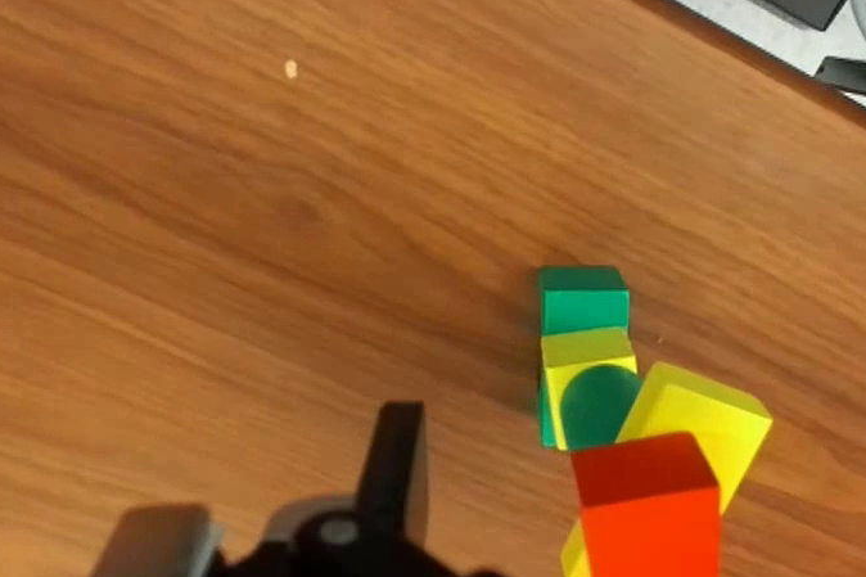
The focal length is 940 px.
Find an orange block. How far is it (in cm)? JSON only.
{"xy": [649, 495], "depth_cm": 19.7}
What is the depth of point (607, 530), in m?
0.199
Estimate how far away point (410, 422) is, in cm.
14.7
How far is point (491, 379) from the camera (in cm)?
36.4
